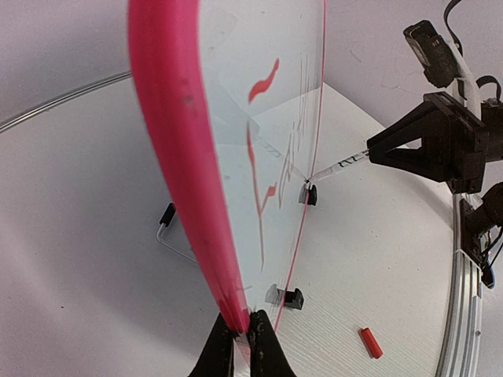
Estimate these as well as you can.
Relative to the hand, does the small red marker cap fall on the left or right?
Right
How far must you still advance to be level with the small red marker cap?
About 77 millimetres
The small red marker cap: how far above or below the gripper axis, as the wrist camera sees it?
204 millimetres down
